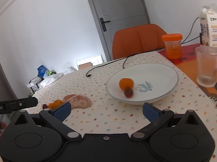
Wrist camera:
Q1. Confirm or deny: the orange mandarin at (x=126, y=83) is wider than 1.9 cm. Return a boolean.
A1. true

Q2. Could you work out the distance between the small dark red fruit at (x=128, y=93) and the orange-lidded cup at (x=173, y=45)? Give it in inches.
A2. about 12.7 in

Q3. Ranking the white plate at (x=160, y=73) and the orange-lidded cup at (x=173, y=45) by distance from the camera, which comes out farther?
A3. the orange-lidded cup

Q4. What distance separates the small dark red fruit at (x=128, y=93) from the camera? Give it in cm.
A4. about 28.7 cm

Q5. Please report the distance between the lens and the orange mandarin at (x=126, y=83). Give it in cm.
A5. about 30.9 cm

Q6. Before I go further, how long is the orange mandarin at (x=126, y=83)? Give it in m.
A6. about 0.042 m

